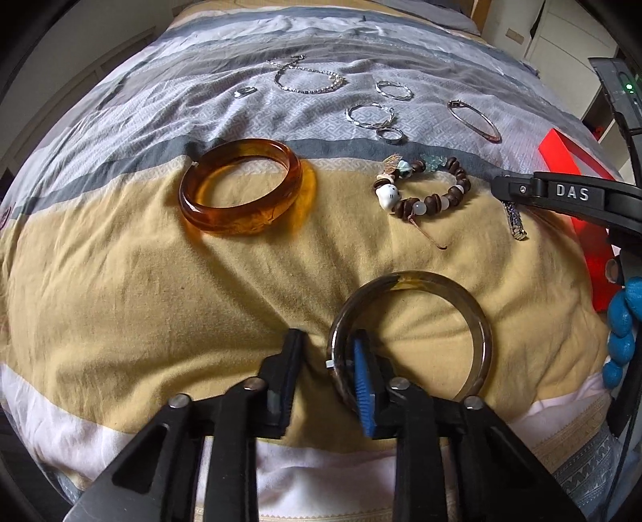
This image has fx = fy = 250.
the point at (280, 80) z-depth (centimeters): 19.2
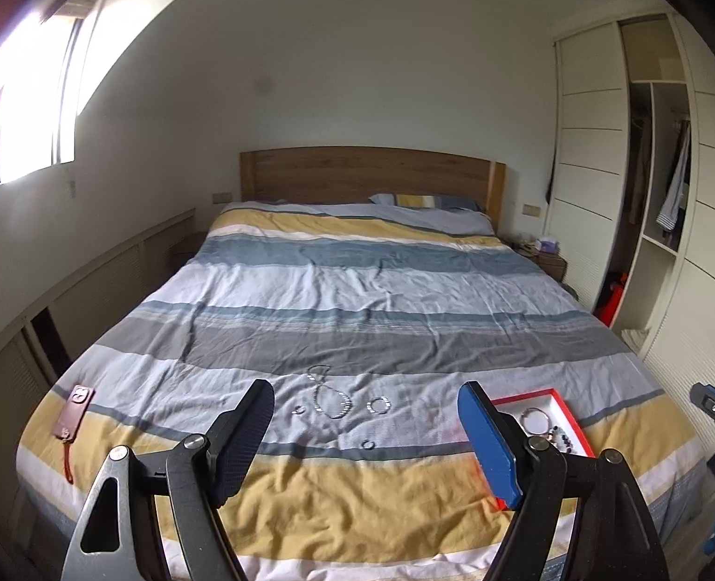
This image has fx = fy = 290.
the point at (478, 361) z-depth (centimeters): 62.1
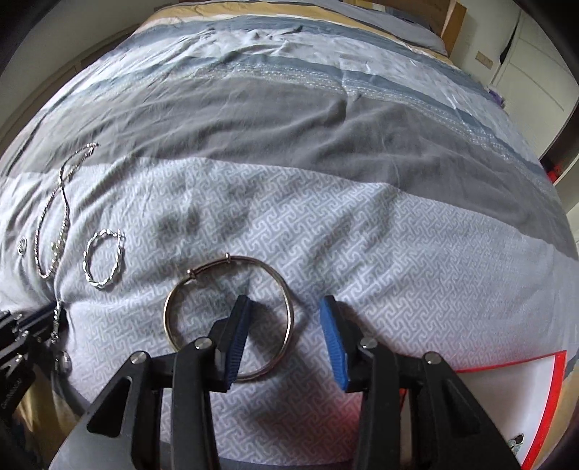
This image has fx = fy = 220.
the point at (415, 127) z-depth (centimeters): 19.1
